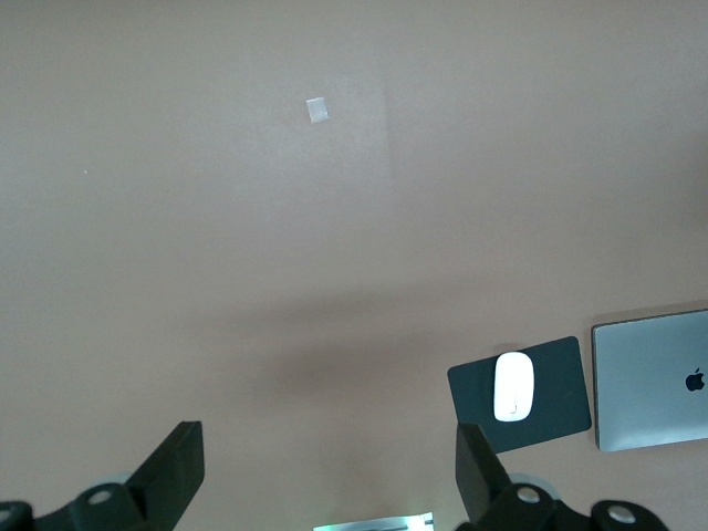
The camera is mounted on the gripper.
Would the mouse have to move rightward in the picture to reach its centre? No
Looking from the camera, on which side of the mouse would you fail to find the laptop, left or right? Left
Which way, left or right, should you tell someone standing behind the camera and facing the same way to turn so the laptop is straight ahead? Right
